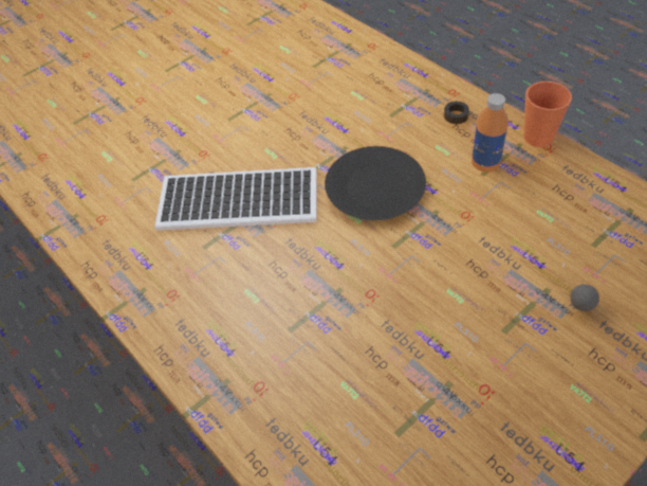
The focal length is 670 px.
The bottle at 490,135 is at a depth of 1.2 metres.
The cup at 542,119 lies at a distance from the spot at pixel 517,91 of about 1.6 metres.
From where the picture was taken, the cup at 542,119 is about 1.2 metres away.
